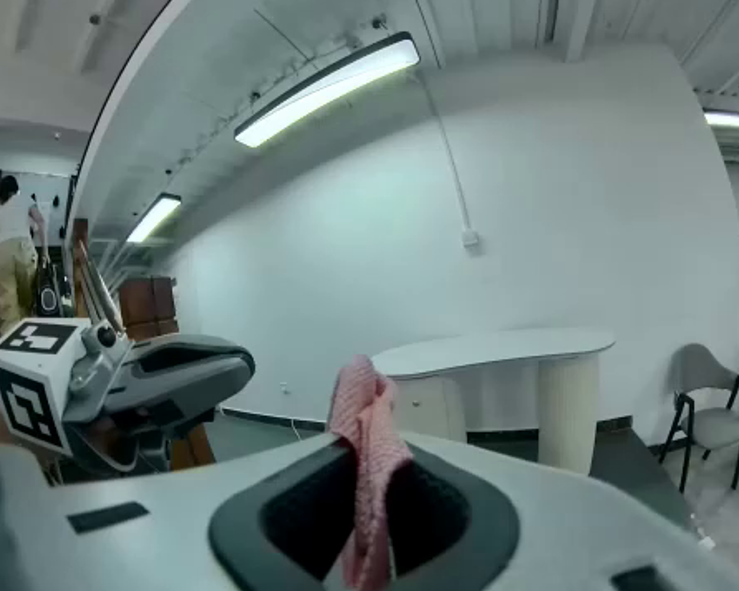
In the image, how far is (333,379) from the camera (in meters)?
1.950

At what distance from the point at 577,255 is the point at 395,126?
1476 millimetres

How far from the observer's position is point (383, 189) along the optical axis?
1676 mm

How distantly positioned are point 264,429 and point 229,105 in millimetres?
2880

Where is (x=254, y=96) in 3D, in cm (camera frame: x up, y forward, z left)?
(143.1, 142.0, 81.4)

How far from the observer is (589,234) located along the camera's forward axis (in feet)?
3.796

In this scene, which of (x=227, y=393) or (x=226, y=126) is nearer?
(x=227, y=393)

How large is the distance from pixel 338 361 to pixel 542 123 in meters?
2.208

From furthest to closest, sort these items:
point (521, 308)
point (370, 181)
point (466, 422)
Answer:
point (370, 181), point (466, 422), point (521, 308)

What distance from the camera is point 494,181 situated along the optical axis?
1374 mm

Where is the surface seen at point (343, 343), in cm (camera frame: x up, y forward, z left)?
(-37.1, 188.4, 19.8)

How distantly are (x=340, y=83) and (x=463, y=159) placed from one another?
0.866 m

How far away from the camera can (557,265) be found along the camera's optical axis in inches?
49.33

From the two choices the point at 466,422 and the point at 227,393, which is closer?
the point at 227,393

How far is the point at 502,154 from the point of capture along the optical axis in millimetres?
1335

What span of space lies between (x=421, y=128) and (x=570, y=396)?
180.9 centimetres

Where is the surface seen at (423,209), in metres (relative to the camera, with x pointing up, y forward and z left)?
(0.567, 1.571, -0.352)

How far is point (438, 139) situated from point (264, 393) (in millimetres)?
2697

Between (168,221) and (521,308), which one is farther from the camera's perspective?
(168,221)

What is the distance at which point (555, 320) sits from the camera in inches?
50.06

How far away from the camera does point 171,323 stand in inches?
29.15

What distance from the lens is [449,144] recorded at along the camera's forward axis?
1468 mm

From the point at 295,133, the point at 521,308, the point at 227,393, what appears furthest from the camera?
the point at 295,133
